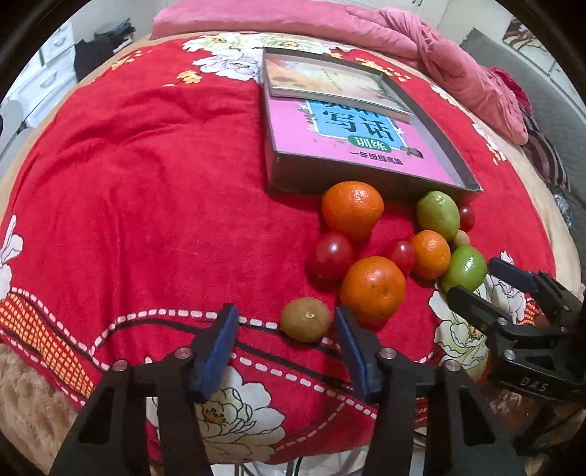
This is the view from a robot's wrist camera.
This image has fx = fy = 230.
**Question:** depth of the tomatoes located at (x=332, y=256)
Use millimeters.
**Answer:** 130

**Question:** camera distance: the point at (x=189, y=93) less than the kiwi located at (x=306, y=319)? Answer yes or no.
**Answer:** no

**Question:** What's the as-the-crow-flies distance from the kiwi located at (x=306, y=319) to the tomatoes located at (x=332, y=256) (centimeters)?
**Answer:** 4.0

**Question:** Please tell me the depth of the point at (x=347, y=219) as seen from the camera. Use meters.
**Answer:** 0.135

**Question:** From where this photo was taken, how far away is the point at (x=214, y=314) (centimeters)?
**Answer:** 11.8

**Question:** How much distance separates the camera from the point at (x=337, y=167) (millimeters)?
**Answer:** 138

